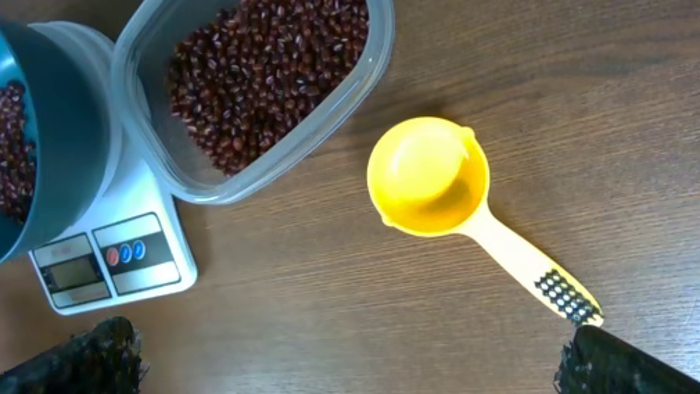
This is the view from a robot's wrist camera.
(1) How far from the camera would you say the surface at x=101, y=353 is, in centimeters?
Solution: 8.4 cm.
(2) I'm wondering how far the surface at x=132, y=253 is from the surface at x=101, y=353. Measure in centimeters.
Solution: 28.2 cm.
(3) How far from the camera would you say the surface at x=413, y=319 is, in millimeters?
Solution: 287 mm.
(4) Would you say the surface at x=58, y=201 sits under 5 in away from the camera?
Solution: No.
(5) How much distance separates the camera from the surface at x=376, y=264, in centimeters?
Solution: 29.1 cm.
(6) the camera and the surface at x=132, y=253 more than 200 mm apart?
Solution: Yes.
